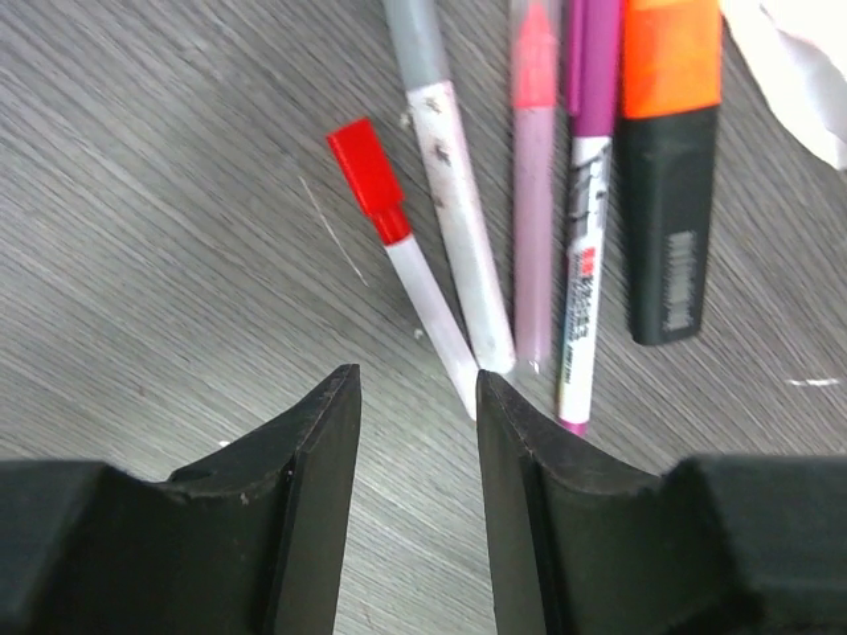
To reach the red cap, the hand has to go left.
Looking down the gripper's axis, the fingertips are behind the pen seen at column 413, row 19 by 2 inches.
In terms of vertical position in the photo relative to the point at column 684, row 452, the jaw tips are further up.
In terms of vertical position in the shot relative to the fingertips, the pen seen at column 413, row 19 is further up.
